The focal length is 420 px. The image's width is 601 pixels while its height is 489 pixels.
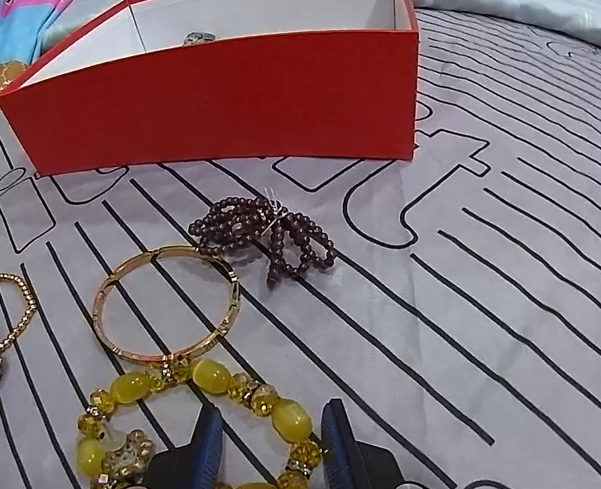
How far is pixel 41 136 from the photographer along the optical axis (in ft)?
0.685

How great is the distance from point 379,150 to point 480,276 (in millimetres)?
78

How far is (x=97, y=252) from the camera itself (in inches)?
7.13

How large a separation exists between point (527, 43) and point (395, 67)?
240 millimetres

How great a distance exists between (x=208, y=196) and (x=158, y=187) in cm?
3.1

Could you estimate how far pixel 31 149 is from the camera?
0.217 meters

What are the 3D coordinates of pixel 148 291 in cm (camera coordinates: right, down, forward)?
(-6.1, 1.8, 16.2)

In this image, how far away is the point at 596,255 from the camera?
0.150 metres

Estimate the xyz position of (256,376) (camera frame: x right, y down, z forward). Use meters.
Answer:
(-0.014, 0.043, 0.133)

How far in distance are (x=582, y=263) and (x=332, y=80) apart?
129 mm

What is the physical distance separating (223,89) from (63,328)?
125mm

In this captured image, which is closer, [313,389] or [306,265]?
[313,389]

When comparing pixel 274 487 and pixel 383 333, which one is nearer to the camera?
pixel 274 487

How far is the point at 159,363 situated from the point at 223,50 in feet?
0.421

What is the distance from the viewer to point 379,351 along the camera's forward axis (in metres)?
0.134

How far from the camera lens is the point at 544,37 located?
31.9 cm

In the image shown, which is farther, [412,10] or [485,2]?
[485,2]

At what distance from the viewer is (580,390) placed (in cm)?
11.4

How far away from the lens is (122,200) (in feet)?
0.663

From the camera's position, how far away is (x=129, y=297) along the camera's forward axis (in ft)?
0.530

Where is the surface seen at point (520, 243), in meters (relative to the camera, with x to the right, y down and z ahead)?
(0.090, -0.003, 0.157)

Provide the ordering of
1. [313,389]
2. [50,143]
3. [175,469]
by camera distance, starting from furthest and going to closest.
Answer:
[50,143], [313,389], [175,469]

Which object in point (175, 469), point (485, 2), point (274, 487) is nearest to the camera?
point (175, 469)
